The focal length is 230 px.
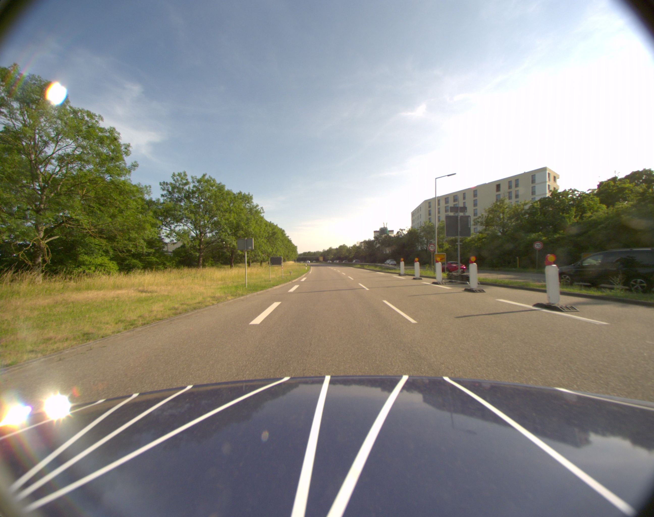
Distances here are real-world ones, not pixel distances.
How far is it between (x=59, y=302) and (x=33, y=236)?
21.0 ft

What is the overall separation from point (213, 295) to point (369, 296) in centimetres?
703

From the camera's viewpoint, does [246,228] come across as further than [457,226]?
Yes

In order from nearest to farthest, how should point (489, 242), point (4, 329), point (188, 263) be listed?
point (4, 329)
point (489, 242)
point (188, 263)

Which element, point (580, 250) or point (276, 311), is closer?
point (276, 311)

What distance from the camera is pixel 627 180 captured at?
114ft

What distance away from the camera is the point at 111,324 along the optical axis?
611cm

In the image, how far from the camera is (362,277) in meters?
19.6

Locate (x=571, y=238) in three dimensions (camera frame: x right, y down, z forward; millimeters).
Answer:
(23700, -2157, 22356)

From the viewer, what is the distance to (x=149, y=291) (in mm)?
11598

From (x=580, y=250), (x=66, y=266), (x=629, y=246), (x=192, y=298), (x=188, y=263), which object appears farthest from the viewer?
(x=188, y=263)

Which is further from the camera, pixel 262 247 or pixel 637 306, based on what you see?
pixel 262 247

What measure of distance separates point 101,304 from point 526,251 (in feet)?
110

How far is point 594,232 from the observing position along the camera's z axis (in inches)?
802

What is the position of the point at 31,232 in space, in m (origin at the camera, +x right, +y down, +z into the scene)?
(-13.62, -1.30, 10.55)

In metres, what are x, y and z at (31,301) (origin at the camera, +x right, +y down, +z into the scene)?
(-10.12, 1.36, 7.82)

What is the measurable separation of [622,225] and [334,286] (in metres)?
23.6

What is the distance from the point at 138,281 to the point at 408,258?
60773mm

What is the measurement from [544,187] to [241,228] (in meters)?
70.2

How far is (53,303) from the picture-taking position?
816cm

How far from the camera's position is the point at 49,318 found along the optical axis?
6713 mm

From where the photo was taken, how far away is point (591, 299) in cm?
763

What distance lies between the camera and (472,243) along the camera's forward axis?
37.3 metres
